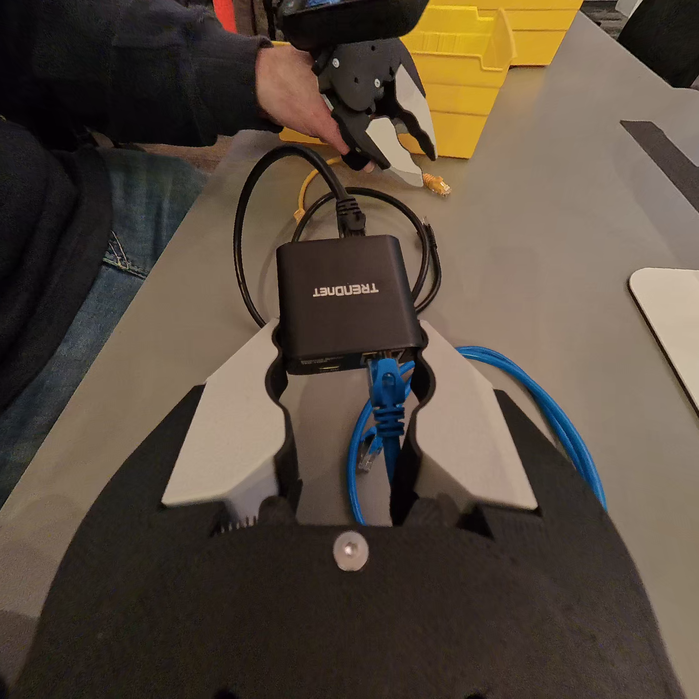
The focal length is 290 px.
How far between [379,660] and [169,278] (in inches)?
12.49

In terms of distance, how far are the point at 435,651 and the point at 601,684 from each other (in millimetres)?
21

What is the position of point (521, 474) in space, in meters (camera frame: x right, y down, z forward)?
(0.039, 0.028, 0.066)

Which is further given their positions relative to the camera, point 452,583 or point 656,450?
point 656,450

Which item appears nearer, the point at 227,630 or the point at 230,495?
the point at 227,630

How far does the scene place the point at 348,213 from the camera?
0.135 meters

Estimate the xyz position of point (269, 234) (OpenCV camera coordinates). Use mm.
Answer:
(-85, -123, 313)

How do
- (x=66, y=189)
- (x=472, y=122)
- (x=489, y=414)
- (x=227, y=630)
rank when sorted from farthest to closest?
1. (x=472, y=122)
2. (x=66, y=189)
3. (x=489, y=414)
4. (x=227, y=630)

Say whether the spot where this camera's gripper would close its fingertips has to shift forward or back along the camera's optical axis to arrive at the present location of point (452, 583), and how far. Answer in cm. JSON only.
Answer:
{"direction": "back", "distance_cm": 10.7}

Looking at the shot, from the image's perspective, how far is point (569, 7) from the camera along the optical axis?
0.525m

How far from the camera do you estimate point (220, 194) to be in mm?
352

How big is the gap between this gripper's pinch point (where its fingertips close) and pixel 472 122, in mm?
361

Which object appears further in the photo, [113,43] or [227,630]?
[113,43]

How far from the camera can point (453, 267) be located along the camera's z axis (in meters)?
0.286

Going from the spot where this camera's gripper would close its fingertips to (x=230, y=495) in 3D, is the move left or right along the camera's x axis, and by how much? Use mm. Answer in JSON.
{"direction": "left", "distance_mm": 25}

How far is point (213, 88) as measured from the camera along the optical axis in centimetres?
28.3

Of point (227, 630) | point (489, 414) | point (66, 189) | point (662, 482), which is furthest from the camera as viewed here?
point (66, 189)

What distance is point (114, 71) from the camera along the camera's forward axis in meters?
0.272

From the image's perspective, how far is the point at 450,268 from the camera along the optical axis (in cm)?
28.6

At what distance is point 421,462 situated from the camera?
70 millimetres

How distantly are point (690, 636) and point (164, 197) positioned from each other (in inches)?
21.92

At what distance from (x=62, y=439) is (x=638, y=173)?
2.148 feet

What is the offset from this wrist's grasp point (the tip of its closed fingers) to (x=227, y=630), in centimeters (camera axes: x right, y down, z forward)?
(-1.7, 5.4, -11.2)

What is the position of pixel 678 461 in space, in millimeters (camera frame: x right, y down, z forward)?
(215, 73, 191)

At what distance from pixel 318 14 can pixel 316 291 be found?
232 millimetres

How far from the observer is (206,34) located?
268mm

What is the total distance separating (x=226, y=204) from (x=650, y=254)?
45.4cm
